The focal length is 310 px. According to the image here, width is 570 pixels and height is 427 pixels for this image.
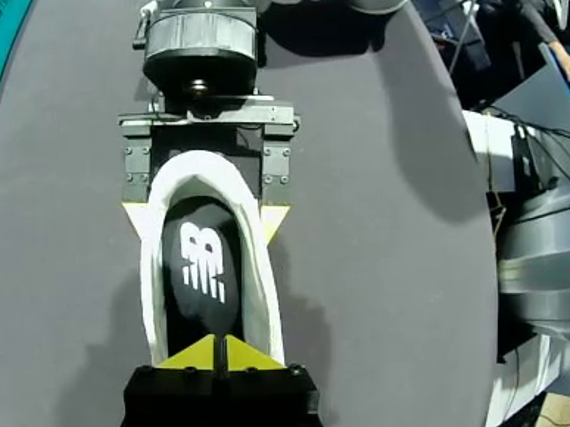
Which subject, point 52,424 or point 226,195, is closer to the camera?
point 226,195

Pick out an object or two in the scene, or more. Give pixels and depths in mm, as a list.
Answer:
- black insole (205, 262): 217 mm

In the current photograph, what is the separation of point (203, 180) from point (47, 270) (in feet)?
0.643

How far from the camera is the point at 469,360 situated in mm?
300

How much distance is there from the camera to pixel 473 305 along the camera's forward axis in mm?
314

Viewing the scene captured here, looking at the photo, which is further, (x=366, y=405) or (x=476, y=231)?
(x=476, y=231)

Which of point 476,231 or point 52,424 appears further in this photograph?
point 476,231

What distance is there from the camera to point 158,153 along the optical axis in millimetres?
237

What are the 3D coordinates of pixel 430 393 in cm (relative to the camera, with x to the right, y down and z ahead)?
(17.3, 19.7, 28.1)

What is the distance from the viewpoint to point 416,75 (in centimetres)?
36.5

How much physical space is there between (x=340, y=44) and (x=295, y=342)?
340mm

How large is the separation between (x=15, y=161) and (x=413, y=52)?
1.690ft

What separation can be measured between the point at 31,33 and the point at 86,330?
0.388 m

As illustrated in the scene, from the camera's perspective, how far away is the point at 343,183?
303 mm

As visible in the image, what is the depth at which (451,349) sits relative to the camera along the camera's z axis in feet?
0.974

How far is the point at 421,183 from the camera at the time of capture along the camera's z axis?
12.87 inches

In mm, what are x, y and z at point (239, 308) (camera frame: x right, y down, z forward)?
(-33, 70, 221)

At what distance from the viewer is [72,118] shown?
254 mm
